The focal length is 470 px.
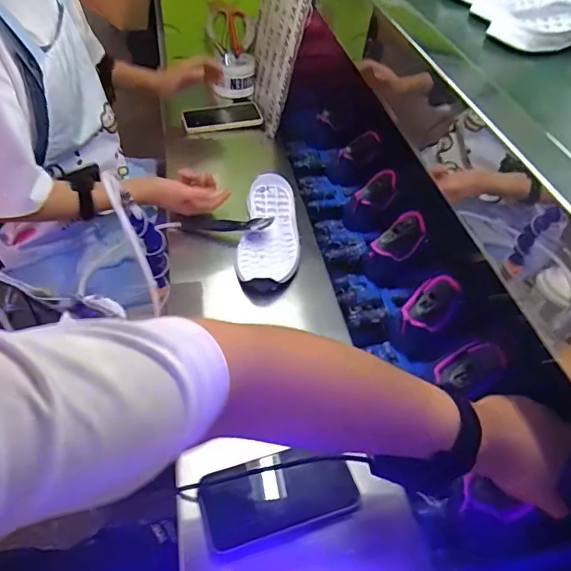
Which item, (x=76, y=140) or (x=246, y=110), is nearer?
(x=76, y=140)

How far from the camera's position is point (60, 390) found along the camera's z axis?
0.672 ft

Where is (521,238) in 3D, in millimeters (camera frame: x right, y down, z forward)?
(384, -76, 787)

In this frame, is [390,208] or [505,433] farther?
[390,208]

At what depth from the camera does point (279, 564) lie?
64.9 cm

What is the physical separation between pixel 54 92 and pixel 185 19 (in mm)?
601

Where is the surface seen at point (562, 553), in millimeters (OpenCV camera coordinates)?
(305, 296, 538)

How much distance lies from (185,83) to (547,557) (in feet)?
3.334

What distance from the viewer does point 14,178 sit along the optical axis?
60.8cm

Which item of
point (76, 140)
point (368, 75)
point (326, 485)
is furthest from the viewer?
point (368, 75)

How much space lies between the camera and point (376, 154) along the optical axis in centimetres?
95.9

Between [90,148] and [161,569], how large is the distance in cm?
68.5

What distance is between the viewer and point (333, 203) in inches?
37.67

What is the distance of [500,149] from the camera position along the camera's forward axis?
1.035m

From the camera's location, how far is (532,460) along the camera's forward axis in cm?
40.1

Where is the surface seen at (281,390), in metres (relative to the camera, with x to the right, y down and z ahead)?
(-0.003, 0.072, 0.324)

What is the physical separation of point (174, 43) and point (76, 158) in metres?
0.577

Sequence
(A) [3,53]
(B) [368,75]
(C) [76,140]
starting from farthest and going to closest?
(B) [368,75] → (C) [76,140] → (A) [3,53]

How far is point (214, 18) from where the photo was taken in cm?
116.7

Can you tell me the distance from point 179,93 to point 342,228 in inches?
19.65

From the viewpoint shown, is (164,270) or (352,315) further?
(352,315)

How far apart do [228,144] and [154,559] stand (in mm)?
820

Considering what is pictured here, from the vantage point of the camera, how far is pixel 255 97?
1.155 m
